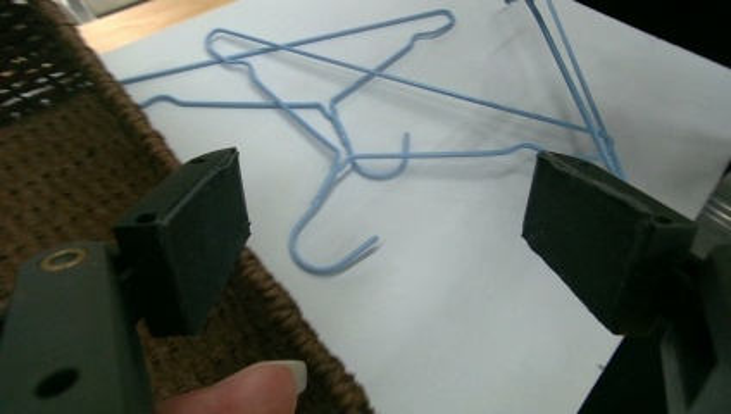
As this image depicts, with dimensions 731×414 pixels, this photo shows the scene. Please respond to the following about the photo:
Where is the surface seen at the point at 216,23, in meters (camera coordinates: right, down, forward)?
(-0.164, -0.203, 0.409)

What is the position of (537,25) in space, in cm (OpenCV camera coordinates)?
(20.8, -22.1, 45.0)

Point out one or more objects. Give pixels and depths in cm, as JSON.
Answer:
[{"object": "basket", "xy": [54, 130], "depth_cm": 30.7}]

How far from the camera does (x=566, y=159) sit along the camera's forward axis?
93 millimetres

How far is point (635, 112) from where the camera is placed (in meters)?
0.373

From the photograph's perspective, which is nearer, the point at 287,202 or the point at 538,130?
the point at 287,202

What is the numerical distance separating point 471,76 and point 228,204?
355 millimetres

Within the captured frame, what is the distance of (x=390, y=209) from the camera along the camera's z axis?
11.51 inches

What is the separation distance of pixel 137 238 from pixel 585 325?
0.903 ft

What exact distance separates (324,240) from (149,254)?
20.6cm

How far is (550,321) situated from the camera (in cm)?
25.2

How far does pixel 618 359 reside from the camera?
0.240 m

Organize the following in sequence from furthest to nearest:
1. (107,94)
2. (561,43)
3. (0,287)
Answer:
(561,43) > (0,287) > (107,94)

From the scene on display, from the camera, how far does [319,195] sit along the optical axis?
29.2 centimetres

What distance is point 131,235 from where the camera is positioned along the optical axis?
0.067m

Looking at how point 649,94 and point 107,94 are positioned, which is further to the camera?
point 649,94

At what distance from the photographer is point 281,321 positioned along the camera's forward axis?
0.401 ft

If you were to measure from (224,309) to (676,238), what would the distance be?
0.231 metres
